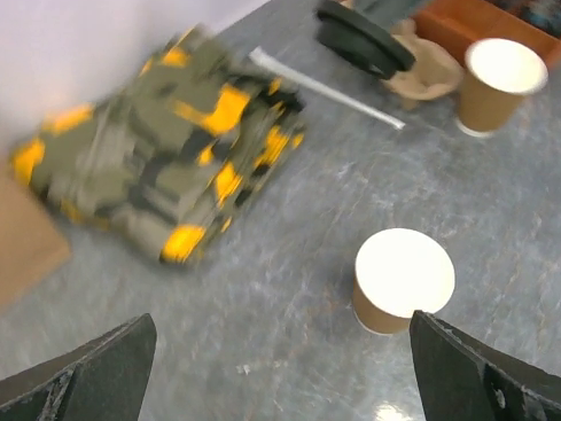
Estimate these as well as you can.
Question: Tell me how wide the brown paper cup at (505, 71) is. Measure in mm.
Answer: 78 mm

Question: Depth estimate for the brown paper cup at (505, 71), please. Measure in mm.
Answer: 527 mm

